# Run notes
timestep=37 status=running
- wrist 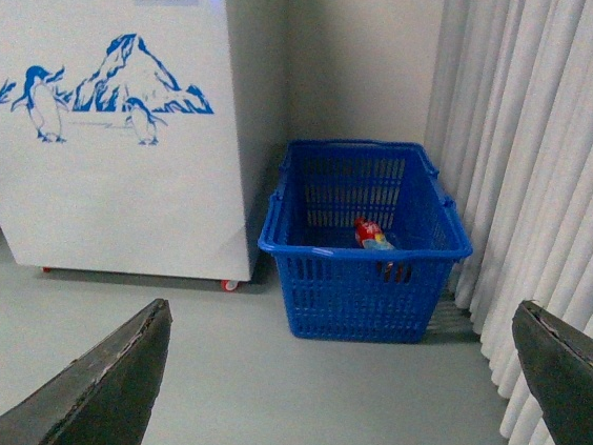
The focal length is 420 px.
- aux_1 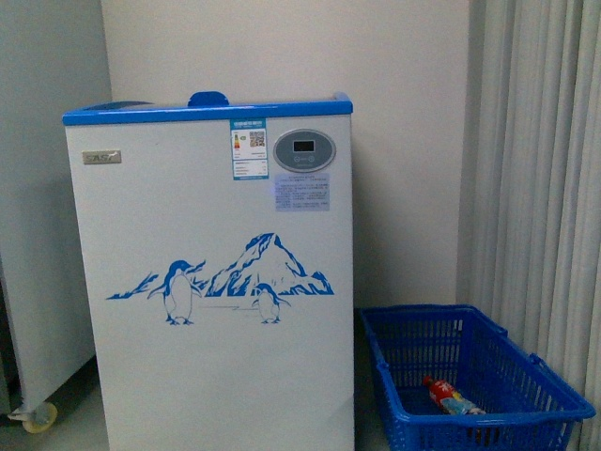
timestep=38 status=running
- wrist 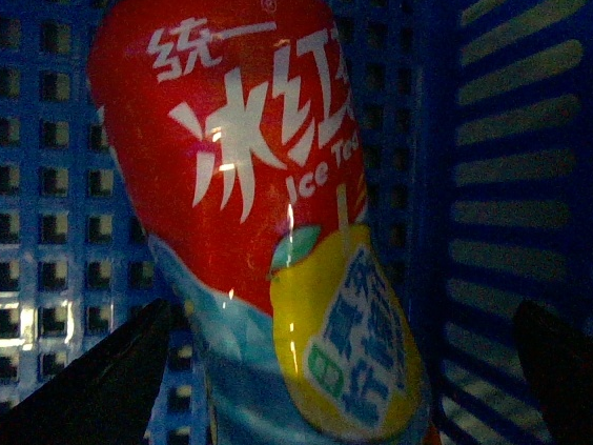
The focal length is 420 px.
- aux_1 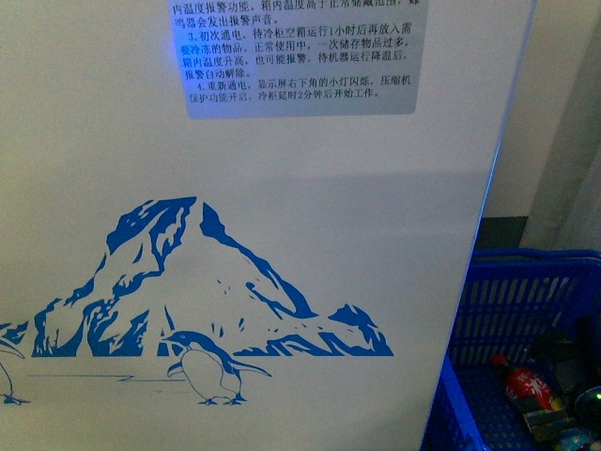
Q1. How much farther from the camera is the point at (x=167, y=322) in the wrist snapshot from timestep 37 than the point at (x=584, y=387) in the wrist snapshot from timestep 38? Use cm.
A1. 2.1

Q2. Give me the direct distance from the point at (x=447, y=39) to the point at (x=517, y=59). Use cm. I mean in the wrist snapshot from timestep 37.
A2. 34.0

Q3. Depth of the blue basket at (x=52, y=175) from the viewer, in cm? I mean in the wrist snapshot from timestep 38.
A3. 13.9

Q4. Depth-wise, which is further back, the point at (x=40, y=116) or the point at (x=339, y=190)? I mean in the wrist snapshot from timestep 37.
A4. point at (x=339, y=190)

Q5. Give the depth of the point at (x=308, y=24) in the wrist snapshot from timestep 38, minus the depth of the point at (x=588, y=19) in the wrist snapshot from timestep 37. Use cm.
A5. -36.7

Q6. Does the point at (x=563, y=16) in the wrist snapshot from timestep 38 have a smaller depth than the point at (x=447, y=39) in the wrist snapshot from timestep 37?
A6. Yes.

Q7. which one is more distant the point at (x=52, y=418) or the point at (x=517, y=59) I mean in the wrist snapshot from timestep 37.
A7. point at (x=517, y=59)

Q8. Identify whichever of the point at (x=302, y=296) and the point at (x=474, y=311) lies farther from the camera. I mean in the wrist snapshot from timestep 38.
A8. point at (x=474, y=311)

